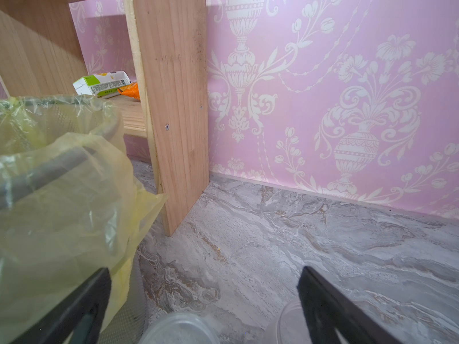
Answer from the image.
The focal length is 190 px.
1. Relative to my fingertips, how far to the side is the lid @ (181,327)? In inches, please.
1.2 inches to the left, more or less.
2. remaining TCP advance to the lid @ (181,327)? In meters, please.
Close to 0.084 meters.
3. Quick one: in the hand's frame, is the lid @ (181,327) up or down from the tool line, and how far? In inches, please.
It's 8.5 inches down.
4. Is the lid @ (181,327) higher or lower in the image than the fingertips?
In the image, the lid @ (181,327) appears lower than the fingertips.
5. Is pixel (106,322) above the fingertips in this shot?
No.
